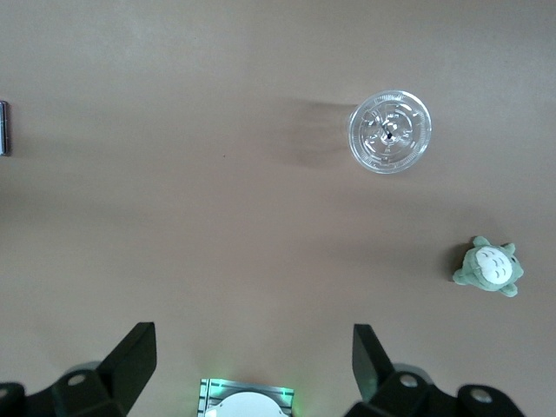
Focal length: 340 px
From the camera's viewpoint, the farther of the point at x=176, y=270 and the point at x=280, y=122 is the point at x=176, y=270.
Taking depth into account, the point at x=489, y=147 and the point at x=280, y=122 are 34.6 centimeters apart.
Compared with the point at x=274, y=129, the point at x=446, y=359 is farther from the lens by 14.1 centimeters.
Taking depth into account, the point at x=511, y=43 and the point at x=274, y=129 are 37.7 centimeters apart.
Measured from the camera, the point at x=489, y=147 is 54.7 centimeters away.
